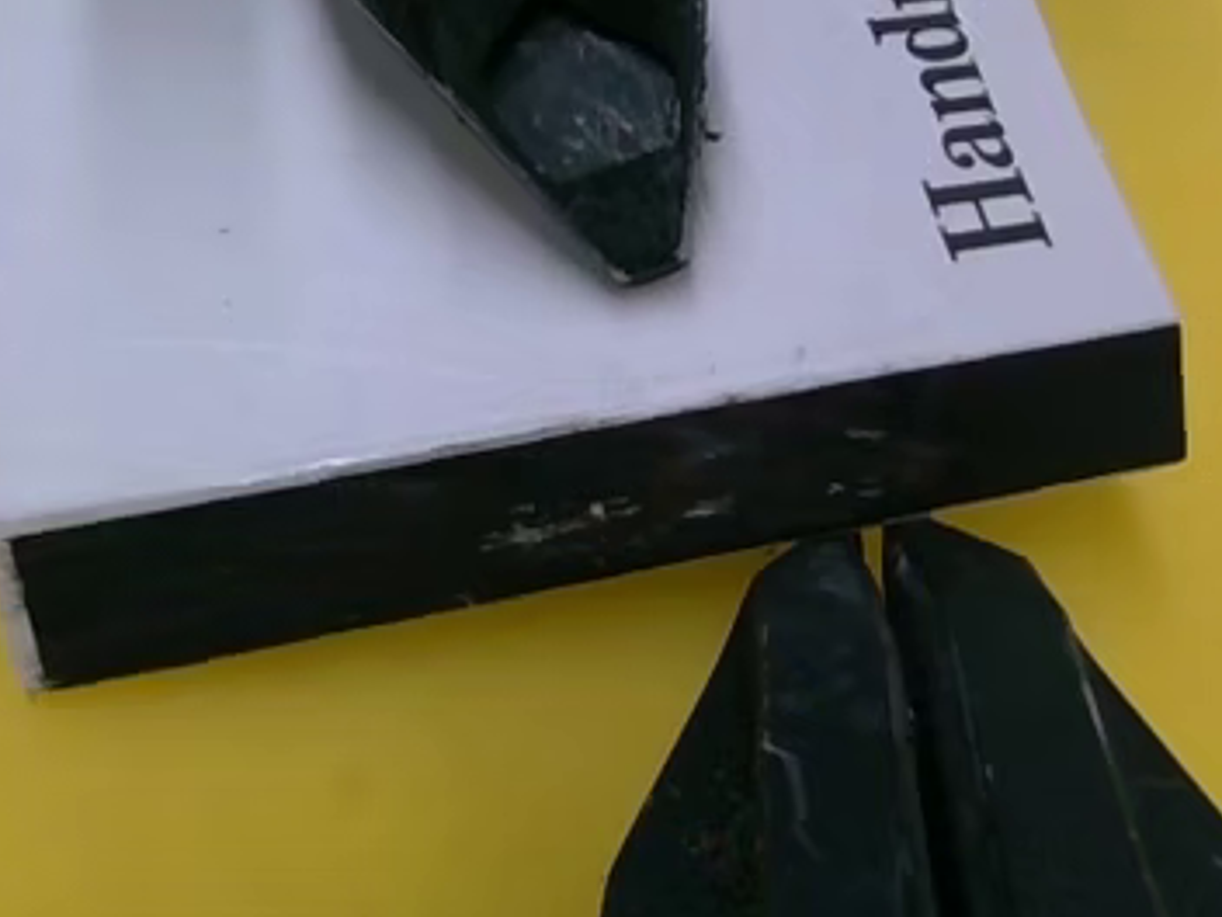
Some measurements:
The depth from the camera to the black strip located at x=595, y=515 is 9.3 cm.
